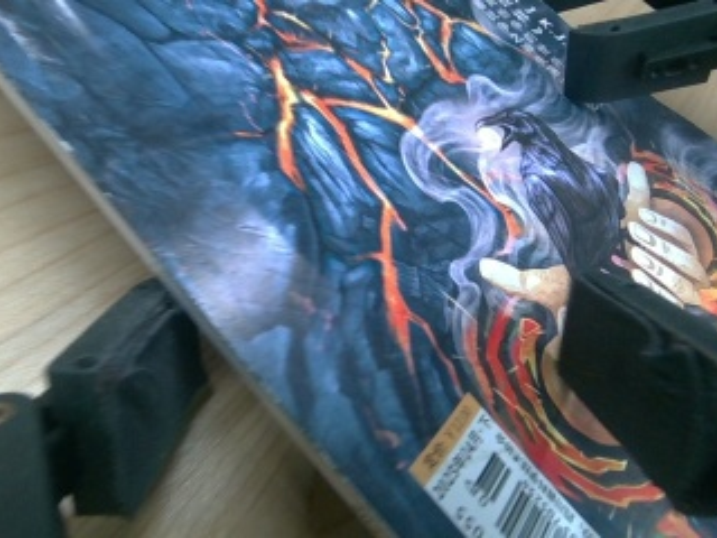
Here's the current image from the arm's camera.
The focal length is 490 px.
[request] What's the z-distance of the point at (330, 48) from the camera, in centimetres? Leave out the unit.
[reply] 12.9
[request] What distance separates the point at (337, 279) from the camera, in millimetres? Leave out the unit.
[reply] 84
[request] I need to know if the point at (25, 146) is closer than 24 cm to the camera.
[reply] Yes.
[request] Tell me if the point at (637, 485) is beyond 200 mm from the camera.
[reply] No.
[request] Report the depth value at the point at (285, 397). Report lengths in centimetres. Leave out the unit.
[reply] 6.7
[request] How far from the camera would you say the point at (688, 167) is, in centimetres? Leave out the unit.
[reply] 16.9
